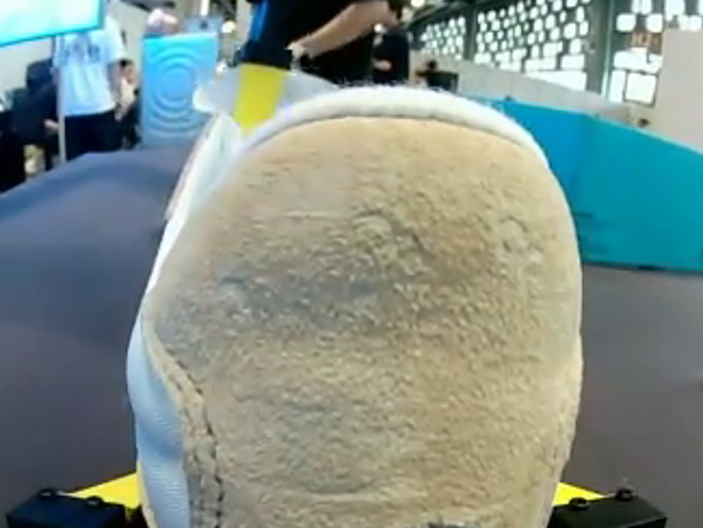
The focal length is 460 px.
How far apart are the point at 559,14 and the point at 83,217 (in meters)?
7.89

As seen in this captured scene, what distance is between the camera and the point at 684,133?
437.2 centimetres

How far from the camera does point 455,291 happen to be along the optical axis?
6.1 centimetres

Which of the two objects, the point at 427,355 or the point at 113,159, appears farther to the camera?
the point at 113,159

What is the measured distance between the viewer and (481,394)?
0.198 ft

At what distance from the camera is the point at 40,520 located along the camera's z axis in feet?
0.20

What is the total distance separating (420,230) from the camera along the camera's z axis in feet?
0.20

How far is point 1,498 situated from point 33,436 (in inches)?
1.34

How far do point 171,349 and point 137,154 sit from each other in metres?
0.83

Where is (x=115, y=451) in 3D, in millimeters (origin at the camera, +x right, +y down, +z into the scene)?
(-87, 67, 141)

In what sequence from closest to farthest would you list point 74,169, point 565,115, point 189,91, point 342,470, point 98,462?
1. point 342,470
2. point 98,462
3. point 565,115
4. point 74,169
5. point 189,91

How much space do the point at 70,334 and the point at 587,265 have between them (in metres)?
0.42

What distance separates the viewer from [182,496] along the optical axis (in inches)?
2.31

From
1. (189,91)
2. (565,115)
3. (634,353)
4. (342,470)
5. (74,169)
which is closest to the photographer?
(342,470)

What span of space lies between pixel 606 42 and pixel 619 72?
585 mm

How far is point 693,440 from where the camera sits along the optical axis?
168 mm

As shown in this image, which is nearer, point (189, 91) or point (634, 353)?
point (634, 353)

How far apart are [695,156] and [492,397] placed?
0.49m

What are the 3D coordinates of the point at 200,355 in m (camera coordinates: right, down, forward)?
(-0.021, 0.013, 0.061)

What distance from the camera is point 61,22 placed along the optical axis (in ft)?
4.75

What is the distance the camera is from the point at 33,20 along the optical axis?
139.8 centimetres

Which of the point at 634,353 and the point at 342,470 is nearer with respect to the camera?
the point at 342,470

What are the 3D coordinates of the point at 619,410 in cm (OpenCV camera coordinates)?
(13.6, 7.0, 19.2)
